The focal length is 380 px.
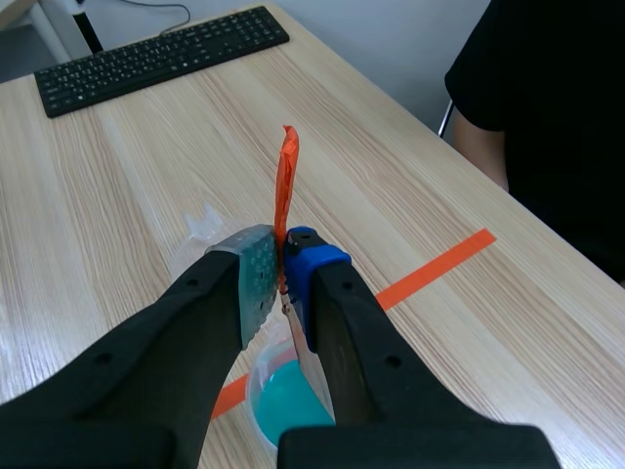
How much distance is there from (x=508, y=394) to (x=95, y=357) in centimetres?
37.7

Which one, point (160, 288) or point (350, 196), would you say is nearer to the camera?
point (160, 288)

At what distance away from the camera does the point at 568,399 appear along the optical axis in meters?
0.344

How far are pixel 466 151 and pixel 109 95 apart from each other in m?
0.573

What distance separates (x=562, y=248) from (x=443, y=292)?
6.09 inches

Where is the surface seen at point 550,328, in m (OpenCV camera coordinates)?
(0.234, 0.097, 0.381)

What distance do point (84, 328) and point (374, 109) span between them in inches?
18.71

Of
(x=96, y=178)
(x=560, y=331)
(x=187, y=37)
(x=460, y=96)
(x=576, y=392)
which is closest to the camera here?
(x=576, y=392)

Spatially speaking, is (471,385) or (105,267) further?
(105,267)

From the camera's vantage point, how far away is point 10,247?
17.95 inches

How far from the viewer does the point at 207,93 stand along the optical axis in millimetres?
616

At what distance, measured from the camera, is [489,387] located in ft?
1.155

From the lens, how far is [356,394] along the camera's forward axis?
6.8 centimetres

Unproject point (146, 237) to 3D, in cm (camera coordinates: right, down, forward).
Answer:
(-20.7, 0.6, 45.9)

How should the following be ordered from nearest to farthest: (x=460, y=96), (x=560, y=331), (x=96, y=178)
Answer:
(x=560, y=331), (x=96, y=178), (x=460, y=96)

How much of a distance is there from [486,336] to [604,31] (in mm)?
339

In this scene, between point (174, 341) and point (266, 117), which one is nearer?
point (174, 341)

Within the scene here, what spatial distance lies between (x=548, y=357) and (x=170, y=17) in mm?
950

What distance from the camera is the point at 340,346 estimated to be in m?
0.080

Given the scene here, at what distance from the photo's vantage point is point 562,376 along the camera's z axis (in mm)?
355

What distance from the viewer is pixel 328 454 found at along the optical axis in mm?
43

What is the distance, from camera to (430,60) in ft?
2.669

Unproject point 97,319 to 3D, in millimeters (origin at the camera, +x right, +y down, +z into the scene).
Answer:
(-234, 93, 401)
